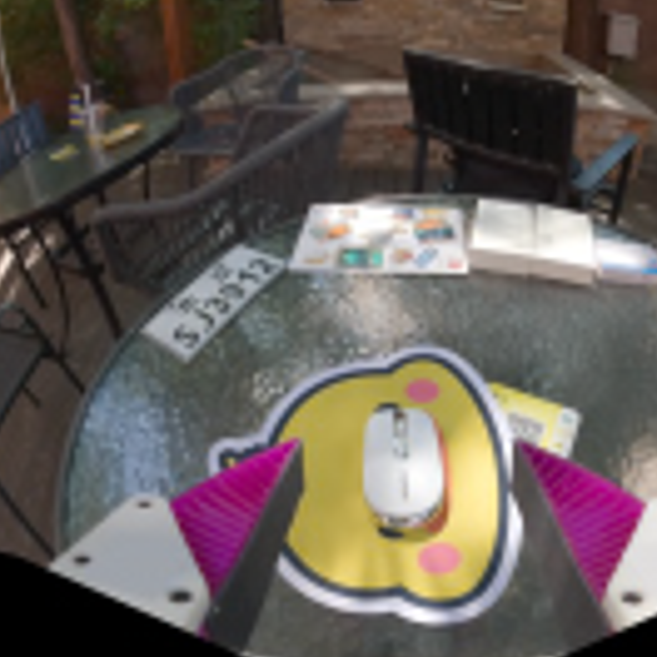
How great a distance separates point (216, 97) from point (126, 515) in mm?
2425

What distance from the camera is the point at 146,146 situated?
983 mm

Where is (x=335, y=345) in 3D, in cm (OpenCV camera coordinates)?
(0.7, 1.7, 42.6)

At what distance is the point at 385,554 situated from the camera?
27.6 centimetres

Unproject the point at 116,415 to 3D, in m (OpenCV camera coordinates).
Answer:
(-0.213, 0.089, 0.389)

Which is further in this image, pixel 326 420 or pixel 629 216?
pixel 629 216

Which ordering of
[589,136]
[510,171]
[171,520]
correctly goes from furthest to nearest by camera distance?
1. [589,136]
2. [510,171]
3. [171,520]

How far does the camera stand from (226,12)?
2.808m

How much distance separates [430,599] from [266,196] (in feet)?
2.332

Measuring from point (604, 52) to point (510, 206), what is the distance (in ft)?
14.039

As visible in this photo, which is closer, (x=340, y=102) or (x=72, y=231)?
(x=340, y=102)

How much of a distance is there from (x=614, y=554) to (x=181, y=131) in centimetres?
129.6

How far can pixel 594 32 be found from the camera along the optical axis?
279.6 cm

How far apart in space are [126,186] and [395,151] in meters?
1.798

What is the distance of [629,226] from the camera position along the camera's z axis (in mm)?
1713

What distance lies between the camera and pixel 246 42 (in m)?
2.960

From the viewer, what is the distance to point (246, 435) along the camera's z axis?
0.363 meters

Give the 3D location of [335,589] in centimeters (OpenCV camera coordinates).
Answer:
(-0.3, 18.1, 26.2)

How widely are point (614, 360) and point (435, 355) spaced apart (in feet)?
0.597

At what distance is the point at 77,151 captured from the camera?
1.101m

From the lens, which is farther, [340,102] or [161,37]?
[161,37]

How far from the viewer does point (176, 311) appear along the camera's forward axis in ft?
1.593

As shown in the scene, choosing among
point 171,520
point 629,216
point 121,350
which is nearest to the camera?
point 171,520
